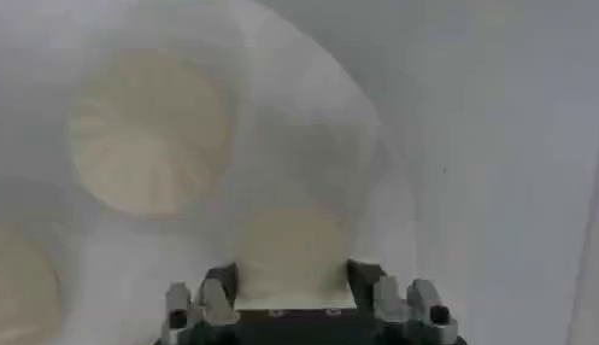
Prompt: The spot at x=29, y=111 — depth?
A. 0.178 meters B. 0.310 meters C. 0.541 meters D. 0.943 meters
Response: A

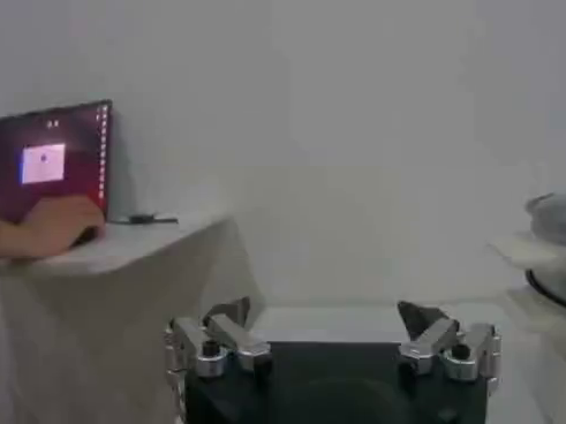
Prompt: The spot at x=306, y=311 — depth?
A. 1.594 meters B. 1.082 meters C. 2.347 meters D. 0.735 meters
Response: D

